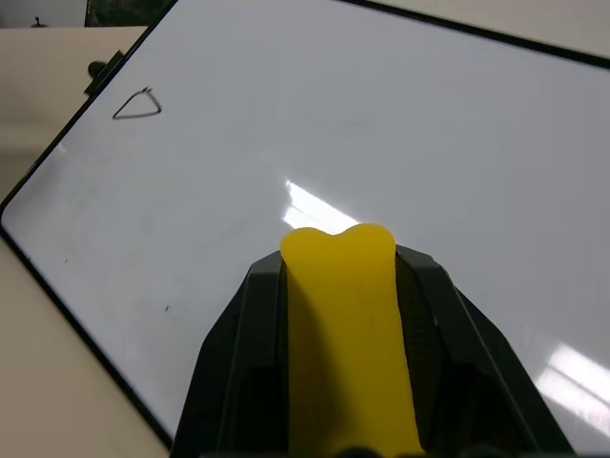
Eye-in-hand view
Order the surface at (147, 105) and the surface at (311, 400) by distance to the camera: which is closest?
(A) the surface at (311, 400) (B) the surface at (147, 105)
-> A
does the camera sit more than 3.4cm from the surface at (284, 341)
(A) Yes (B) No
-> A
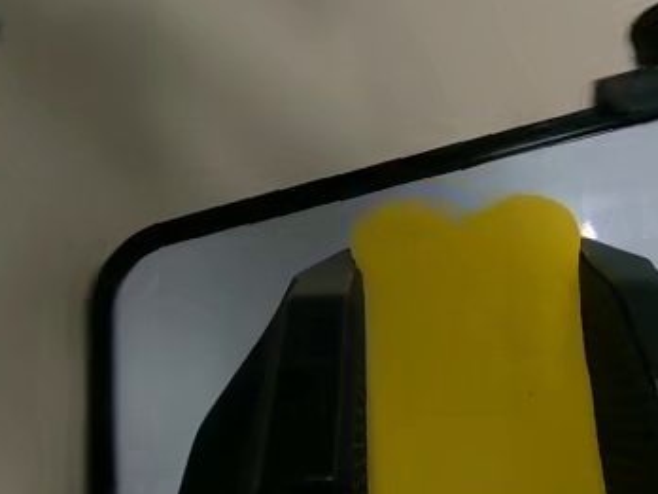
Order the surface at (564, 135) and the surface at (483, 341) by distance to the camera: which is closest?
(A) the surface at (483, 341) (B) the surface at (564, 135)
-> A
does the camera sit more than 10cm from the surface at (549, 453)
(A) No (B) Yes
-> A
